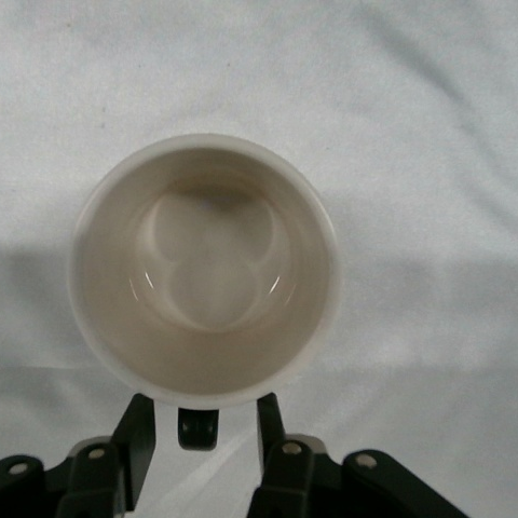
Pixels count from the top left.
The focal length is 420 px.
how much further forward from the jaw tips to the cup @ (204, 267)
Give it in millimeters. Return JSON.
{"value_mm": 64}
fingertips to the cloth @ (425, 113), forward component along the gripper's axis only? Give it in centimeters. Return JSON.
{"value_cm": 7.3}
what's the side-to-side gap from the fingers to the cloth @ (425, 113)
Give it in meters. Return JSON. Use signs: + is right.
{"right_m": 0.115}
